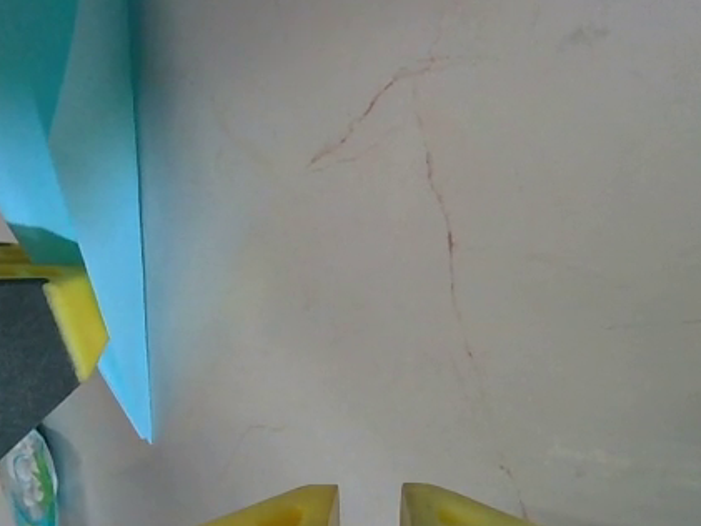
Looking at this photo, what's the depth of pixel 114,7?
20 cm.
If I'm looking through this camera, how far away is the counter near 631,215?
10 cm.
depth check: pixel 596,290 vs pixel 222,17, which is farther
Pixel 222,17.
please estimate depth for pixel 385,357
15 cm.
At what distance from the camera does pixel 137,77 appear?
21 cm.
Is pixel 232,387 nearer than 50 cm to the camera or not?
Yep.
